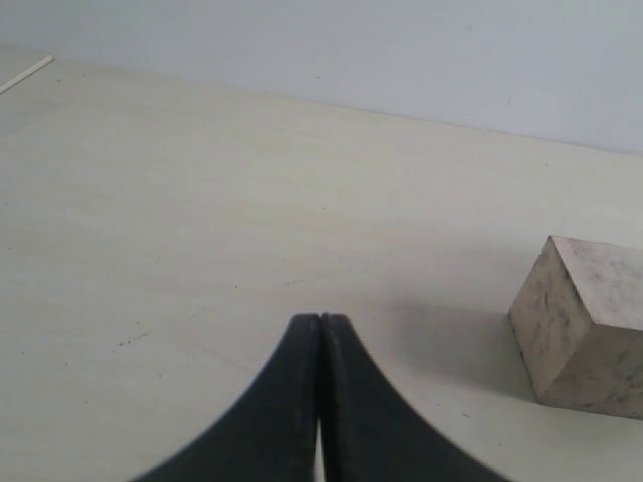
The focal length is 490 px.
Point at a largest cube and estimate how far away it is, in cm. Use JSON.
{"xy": [577, 308], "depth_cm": 28.3}
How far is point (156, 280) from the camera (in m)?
0.360
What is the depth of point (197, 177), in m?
0.478
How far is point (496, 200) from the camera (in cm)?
51.6
